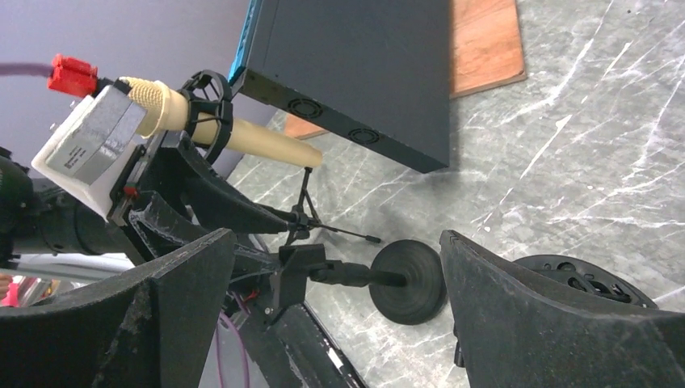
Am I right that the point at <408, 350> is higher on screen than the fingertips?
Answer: No
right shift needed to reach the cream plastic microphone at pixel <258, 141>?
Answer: No
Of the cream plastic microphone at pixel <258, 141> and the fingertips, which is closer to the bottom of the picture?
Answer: The fingertips
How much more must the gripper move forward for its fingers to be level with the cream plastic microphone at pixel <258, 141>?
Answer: About 19.4 centimeters
